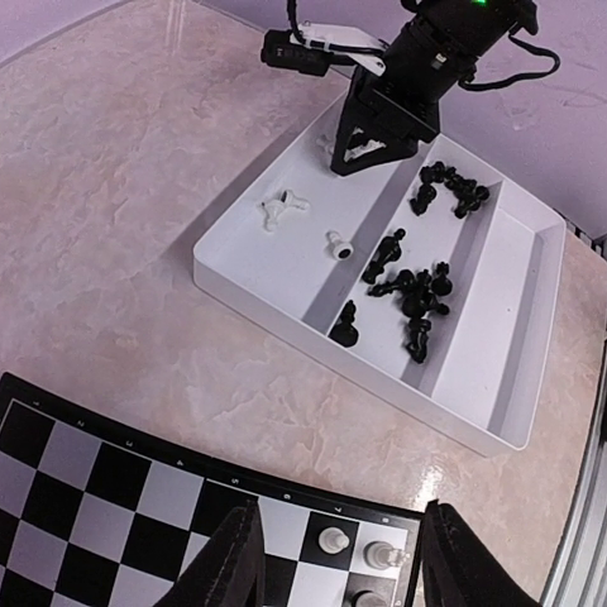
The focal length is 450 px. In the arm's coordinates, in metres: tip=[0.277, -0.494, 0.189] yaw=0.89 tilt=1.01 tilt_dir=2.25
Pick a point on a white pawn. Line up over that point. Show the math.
White pawn: at (333, 540)
Where the gripper would land: (251, 532)
Error right in the image ~ 0.045 m
Error up in the image ~ -0.005 m
Image right, in the arm's axes = (cos(yaw), sin(yaw)) = (cos(0.89), sin(0.89)) = (0.629, 0.777)
Image up, in the arm's axes = (-sin(yaw), cos(yaw)) = (-0.777, 0.629)
Move = error right * image right + error up * image up = 0.045 * (0.629, 0.777) + (-0.005) * (-0.777, 0.629) = (0.032, 0.032) m
New position = tip + move = (0.277, -0.494) + (0.032, 0.032) = (0.309, -0.462) m
Distance to move = sqrt(0.032**2 + 0.032**2) = 0.045 m
Lined up to begin with (within 0.02 m)? 0.045 >= 0.02, so no
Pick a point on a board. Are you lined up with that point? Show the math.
Board: at (80, 511)
Where the gripper would land: (251, 532)
Error right in the image ~ -0.101 m
Error up in the image ~ 0.001 m
Image right, in the arm's axes = (cos(yaw), sin(yaw)) = (cos(0.89), sin(0.89)) = (0.629, 0.777)
Image up, in the arm's axes = (-sin(yaw), cos(yaw)) = (-0.777, 0.629)
Move = error right * image right + error up * image up = -0.101 * (0.629, 0.777) + 0.001 * (-0.777, 0.629) = (-0.064, -0.078) m
New position = tip + move = (0.277, -0.494) + (-0.064, -0.078) = (0.213, -0.572) m
Distance to move = sqrt((-0.064)**2 + (-0.078)**2) = 0.101 m
Lined up (within 0.02 m)? 0.101 >= 0.02, so no
